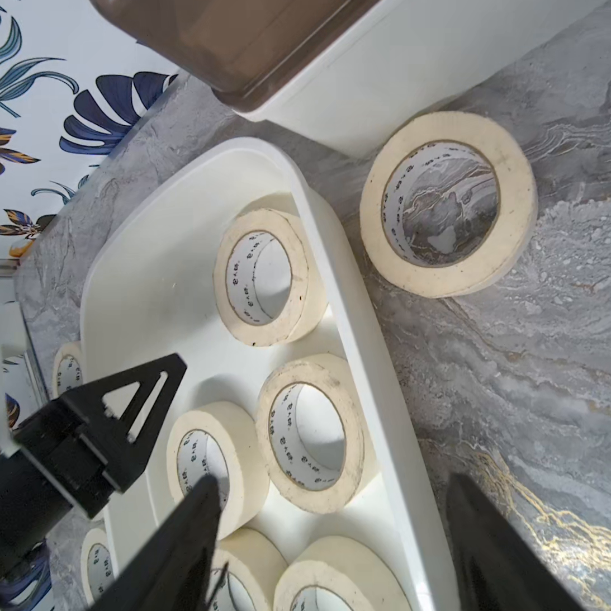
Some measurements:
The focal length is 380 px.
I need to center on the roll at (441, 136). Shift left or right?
right
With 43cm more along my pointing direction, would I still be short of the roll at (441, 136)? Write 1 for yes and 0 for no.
0
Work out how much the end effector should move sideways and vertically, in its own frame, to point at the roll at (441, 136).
right by 6.8cm; up by 5.8cm
